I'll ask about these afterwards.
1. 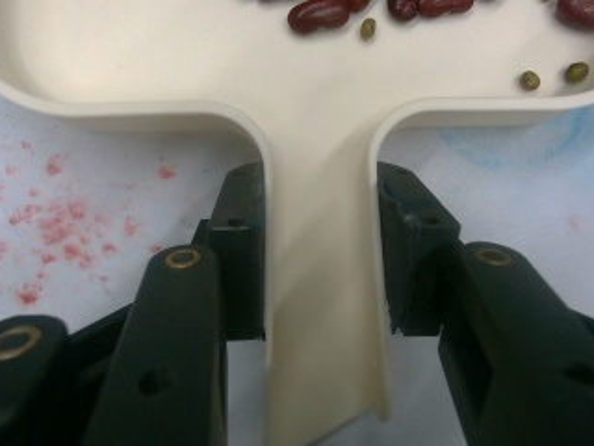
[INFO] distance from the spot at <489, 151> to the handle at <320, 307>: 6.3cm
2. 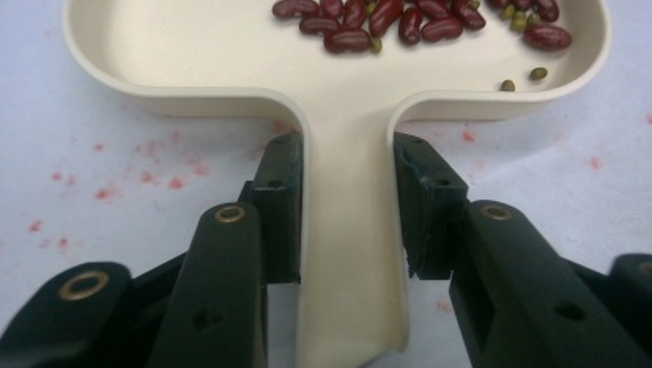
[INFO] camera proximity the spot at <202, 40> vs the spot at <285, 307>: the spot at <285, 307>
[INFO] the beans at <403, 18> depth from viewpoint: 11.7cm
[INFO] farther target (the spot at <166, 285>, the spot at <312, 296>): the spot at <312, 296>
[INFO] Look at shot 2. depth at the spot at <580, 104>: 12.5cm
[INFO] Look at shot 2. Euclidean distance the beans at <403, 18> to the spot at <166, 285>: 10.9cm
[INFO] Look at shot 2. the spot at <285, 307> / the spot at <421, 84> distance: 8.3cm
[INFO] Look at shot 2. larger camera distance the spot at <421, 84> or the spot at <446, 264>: the spot at <421, 84>
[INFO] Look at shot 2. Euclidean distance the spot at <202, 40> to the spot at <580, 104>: 13.9cm
